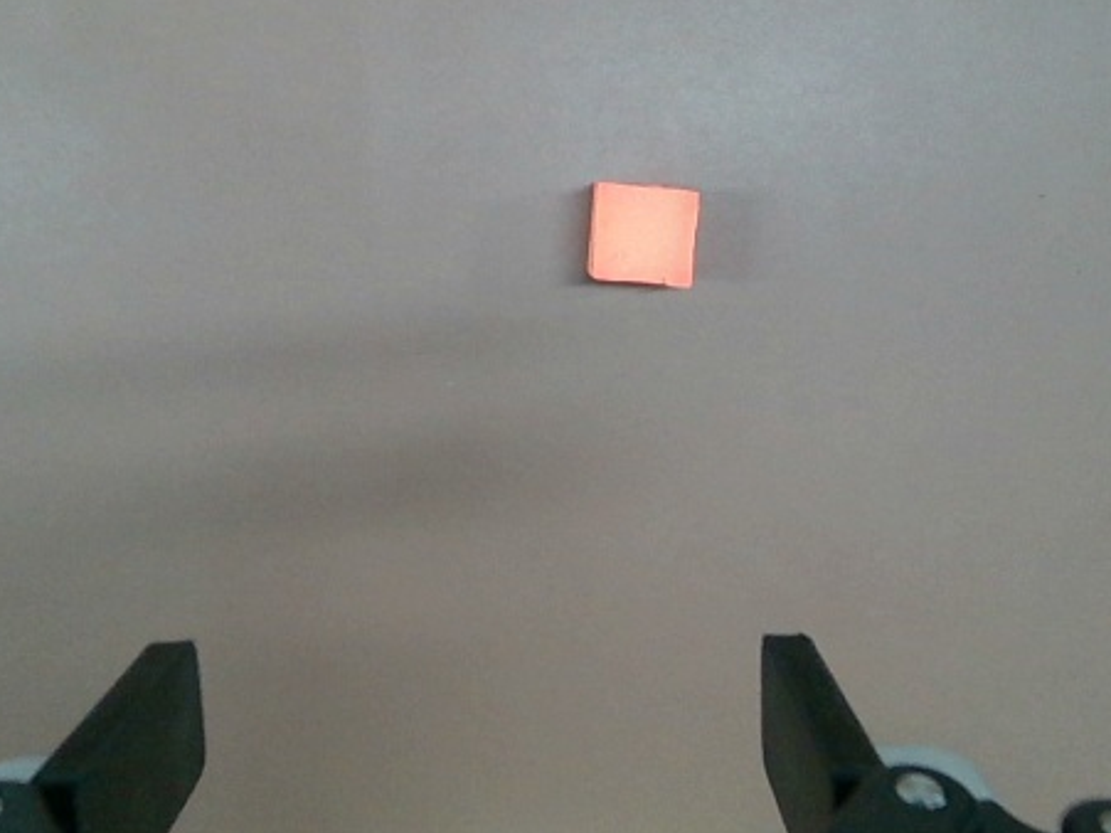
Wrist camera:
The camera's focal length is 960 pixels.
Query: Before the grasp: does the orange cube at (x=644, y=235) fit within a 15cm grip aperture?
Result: yes
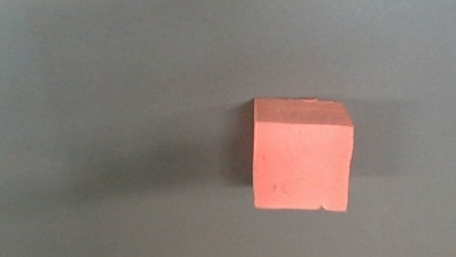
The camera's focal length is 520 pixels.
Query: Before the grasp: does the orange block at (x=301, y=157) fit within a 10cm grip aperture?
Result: yes
